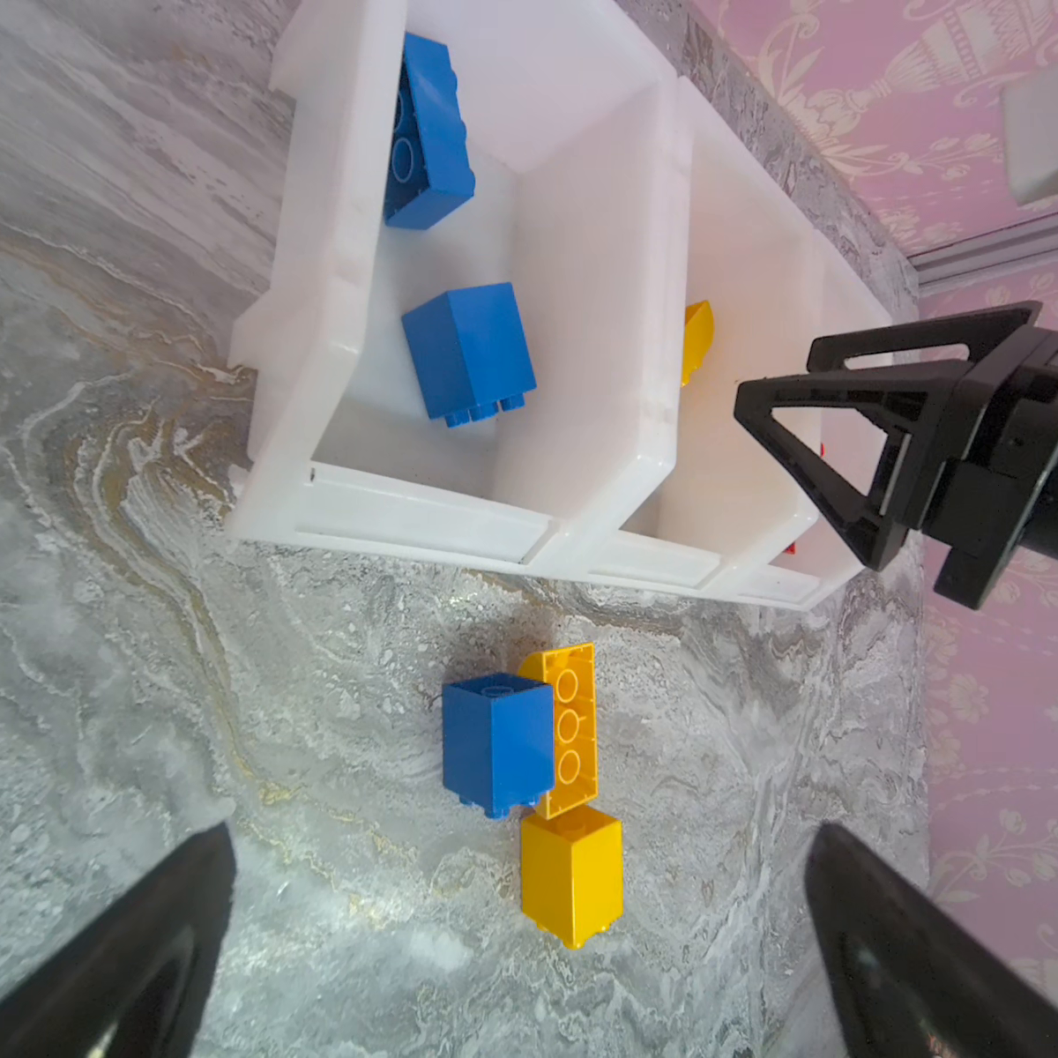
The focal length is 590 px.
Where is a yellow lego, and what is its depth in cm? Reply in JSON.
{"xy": [569, 846], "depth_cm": 24.1}
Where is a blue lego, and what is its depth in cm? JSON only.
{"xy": [500, 773], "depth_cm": 21.7}
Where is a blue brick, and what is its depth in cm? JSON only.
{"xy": [429, 182], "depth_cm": 20.2}
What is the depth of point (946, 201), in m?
0.62
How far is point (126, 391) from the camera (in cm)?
17.0
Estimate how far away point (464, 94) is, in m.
0.23
